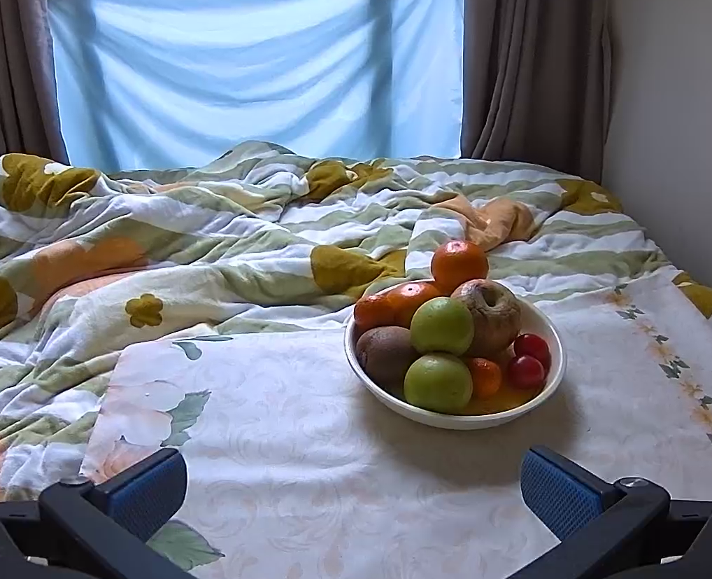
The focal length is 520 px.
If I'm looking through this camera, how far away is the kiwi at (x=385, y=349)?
around 0.428 metres
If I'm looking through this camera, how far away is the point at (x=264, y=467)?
around 0.377 metres
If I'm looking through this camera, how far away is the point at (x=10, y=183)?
around 0.990 metres
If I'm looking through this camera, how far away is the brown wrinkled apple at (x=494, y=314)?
around 0.437 metres
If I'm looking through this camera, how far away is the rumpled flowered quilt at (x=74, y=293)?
around 0.850 metres
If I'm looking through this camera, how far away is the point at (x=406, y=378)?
around 0.399 metres
